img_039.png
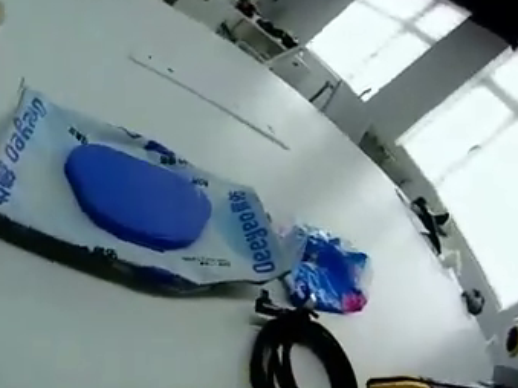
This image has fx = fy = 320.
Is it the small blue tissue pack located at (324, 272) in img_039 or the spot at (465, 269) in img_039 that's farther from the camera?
the spot at (465, 269) in img_039
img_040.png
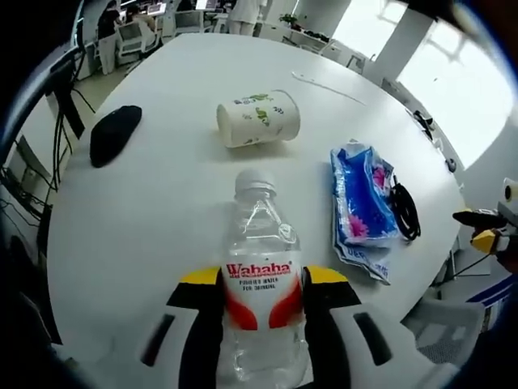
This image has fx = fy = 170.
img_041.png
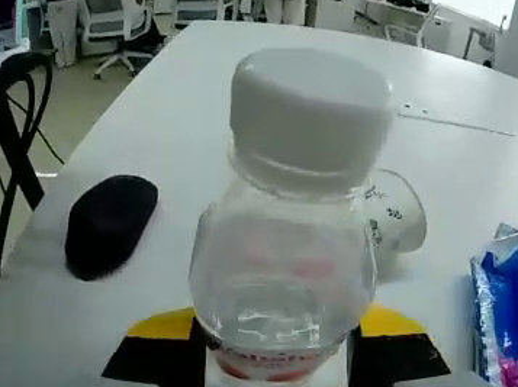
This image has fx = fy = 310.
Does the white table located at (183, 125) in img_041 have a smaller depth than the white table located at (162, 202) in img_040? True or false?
false
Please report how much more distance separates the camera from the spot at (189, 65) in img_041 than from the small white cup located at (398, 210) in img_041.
0.34 meters
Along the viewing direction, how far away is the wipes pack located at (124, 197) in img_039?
0.18 meters
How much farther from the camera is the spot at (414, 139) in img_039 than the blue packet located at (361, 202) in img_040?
2.56 meters
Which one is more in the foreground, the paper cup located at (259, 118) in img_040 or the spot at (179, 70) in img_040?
the paper cup located at (259, 118) in img_040
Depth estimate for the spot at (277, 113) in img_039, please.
0.66 meters
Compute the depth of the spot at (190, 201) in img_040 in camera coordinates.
0.16 meters
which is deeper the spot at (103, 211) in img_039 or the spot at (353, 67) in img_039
the spot at (353, 67) in img_039
